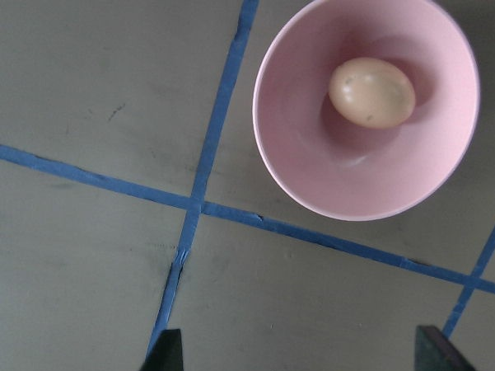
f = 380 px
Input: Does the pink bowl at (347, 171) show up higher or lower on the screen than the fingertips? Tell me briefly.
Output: The pink bowl at (347, 171) is higher in the frame.
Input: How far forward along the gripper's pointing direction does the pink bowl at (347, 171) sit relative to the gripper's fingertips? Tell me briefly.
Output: 11.9 centimetres ahead.
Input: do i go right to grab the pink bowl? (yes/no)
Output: Yes.
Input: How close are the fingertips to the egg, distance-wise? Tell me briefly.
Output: About 15.4 centimetres from the egg.
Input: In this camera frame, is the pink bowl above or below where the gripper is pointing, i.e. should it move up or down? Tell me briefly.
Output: Up from the camera's view.
